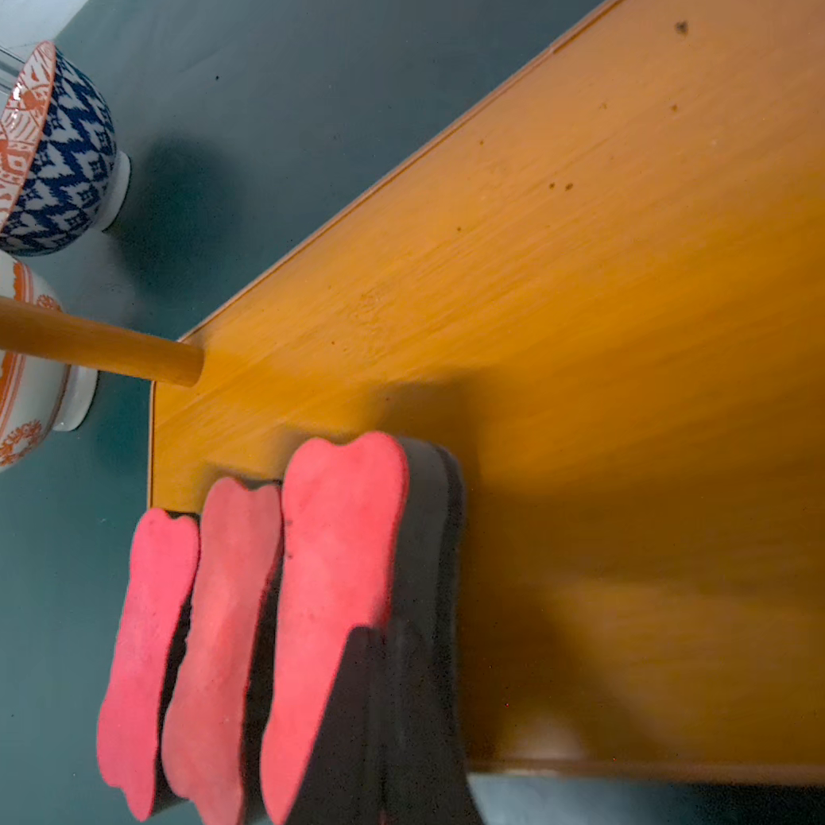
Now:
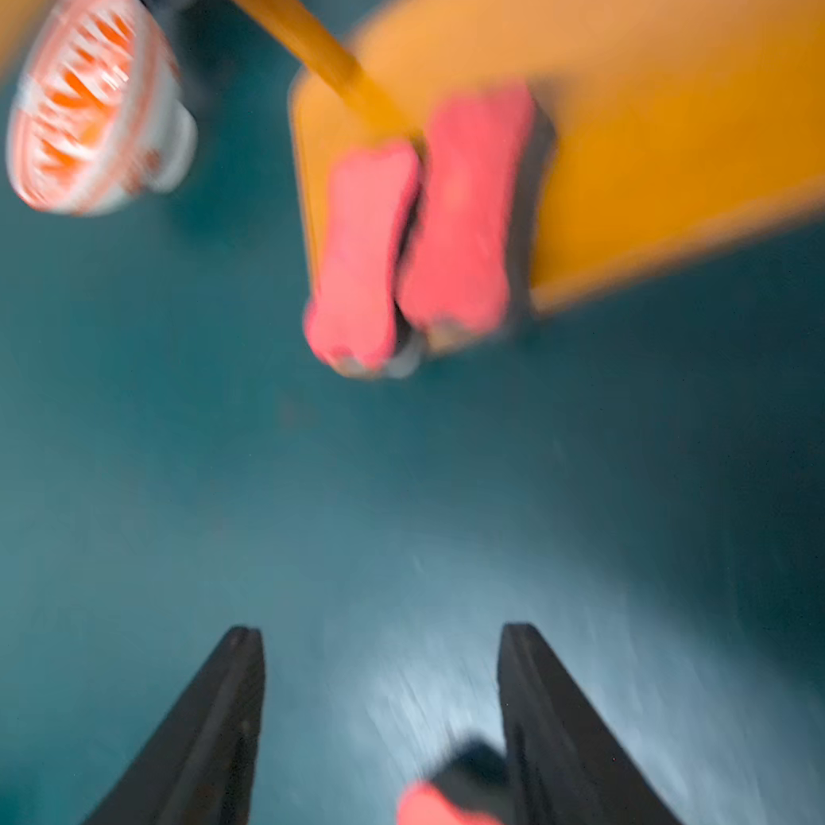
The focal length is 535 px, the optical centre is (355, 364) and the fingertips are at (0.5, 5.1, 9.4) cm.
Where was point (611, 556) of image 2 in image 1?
out of view
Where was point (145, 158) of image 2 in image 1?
[16, 434]
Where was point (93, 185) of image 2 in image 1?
out of view
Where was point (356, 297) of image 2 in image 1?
[134, 712]
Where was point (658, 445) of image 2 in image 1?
out of view
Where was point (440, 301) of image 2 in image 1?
[190, 781]
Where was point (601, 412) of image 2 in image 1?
out of view
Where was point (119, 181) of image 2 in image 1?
out of view
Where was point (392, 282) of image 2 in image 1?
[160, 713]
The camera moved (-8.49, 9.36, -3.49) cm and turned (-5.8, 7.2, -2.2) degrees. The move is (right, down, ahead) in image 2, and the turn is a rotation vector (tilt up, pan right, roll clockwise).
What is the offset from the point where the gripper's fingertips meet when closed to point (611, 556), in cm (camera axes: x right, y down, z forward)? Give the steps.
Same point in image 1: out of view, so can't triangulate
Depth ≈ 15.1 cm
Right of the camera ≈ 7.2 cm
Down from the camera ≈ 5.1 cm
From the fingertips = (right, down, depth) - fingertips = (7.2, 5.1, 15.1) - (0.5, 5.1, 9.4) = (6.7, 0.0, 5.7) cm
Would the fingertips close on that exact spot? no
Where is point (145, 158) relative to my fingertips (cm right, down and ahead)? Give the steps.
Same point in image 1: (16, 434)
Lens distortion: small
Corrected for the turn = (16, 434) rotated by (5.8, -7.2, 2.2) degrees = (-86, 368)
Parallax in x = -86 - 145 = -231 px
Pixels from centre = -86 - 355 = -441 px
Depth = (focal length · move right - pixels from centre · move ahead) / parallax = (535 · (-8.49) - (-441) · (-3.49)) / (-231) = (-4542.15 - 1539.09) / (-231) = -6081.24 / (-231) = 26.3 cm
Right of the camera ≈ -10.4 cm
Down from the camera ≈ -9.4 cm
From the fingertips = (right, down, depth) - fingertips = (-10.4, -9.4, 26.3) - (0.5, 5.1, 9.4) = (-10.9, -14.5, 16.9) cm
Would the fingertips close on that exact spot? no
